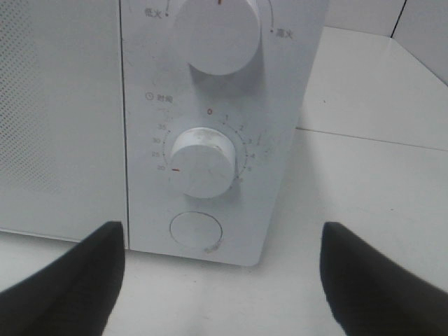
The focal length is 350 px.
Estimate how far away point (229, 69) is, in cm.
15.7
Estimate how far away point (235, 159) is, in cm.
20.3
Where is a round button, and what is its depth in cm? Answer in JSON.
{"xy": [197, 232], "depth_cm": 23.9}
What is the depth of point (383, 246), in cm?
31.7
